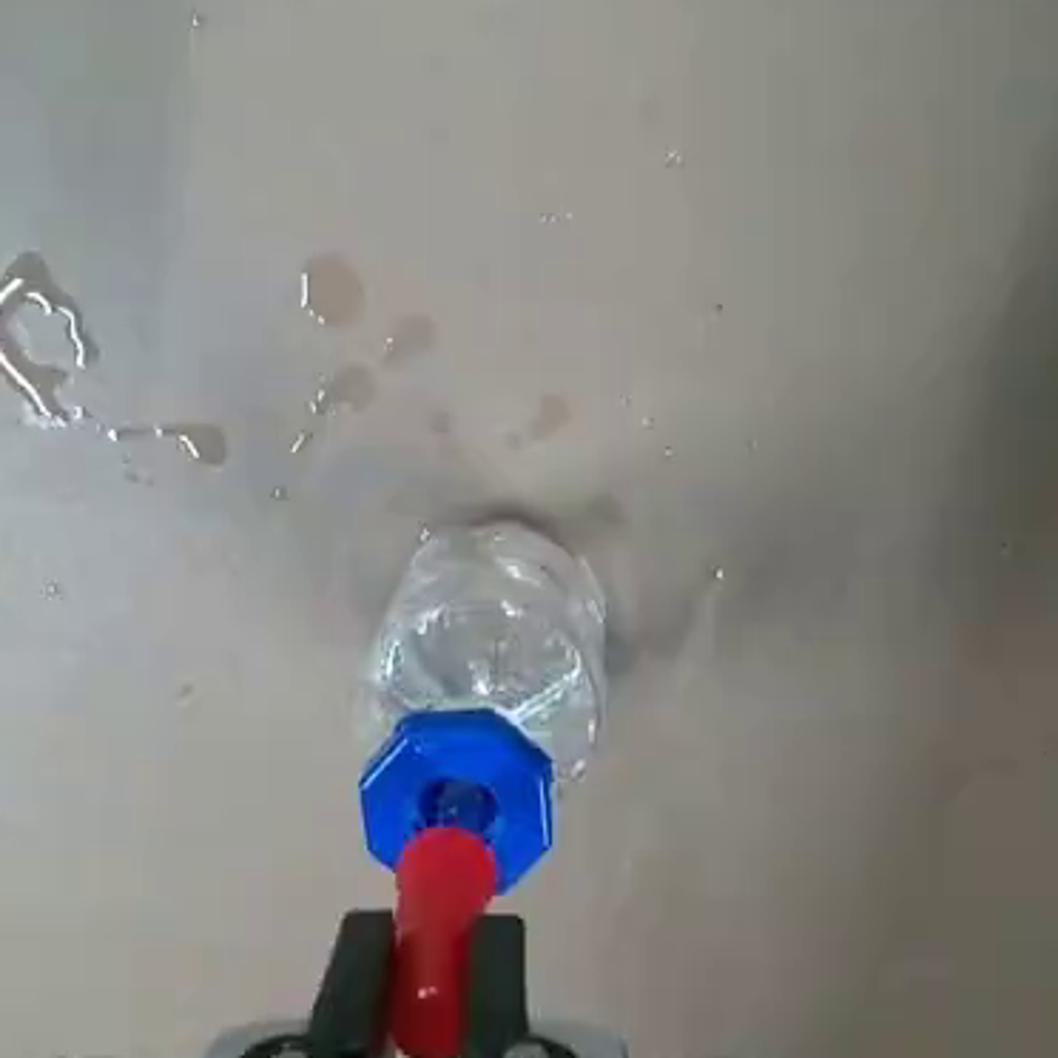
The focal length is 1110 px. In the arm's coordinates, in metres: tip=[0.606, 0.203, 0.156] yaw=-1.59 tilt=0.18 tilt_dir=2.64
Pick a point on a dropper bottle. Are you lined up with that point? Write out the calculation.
Dropper bottle: pixel (487, 641)
Where the gripper would land: (467, 840)
Offset right in the image ≈ -0.001 m
Offset up in the image ≈ 0.018 m
Image right, in the arm's axes = (cos(yaw), sin(yaw)) = (cos(-1.59), sin(-1.59)) = (-0.019, -1.000)
Image up, in the arm's axes = (-sin(yaw), cos(yaw)) = (1.000, -0.019)
Move = offset right * image right + offset up * image up = -0.001 * (-0.019, -1.000) + 0.018 * (1.000, -0.019) = (0.018, 0.001) m
New position = tip + move = (0.606, 0.203) + (0.018, 0.001) = (0.624, 0.204) m
Distance to move = sqrt(0.018^2 + 0.001^2) = 0.018 m
Lined up (within 0.02 m)? 0.018 < 0.02, so yes
